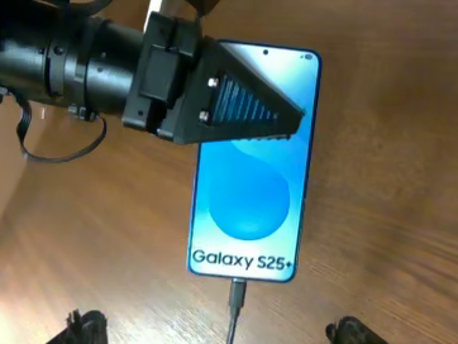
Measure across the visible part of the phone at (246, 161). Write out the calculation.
True size: about 7.4 cm
Endpoints: (198, 155), (308, 169)
Apparent size = sqrt((308 - 198)^2 + (169 - 155)^2) = 111 px
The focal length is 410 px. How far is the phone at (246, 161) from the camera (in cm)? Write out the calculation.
Distance = focal length * true size / apparent size = 410 * 7.4 / 111 = 27.3 cm
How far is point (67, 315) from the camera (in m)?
0.535
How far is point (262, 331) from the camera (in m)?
0.333
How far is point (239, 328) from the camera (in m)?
0.350
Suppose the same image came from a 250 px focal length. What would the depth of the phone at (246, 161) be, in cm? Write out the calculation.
Distance = focal length * true size / apparent size = 250 * 7.4 / 111 = 16.7 cm
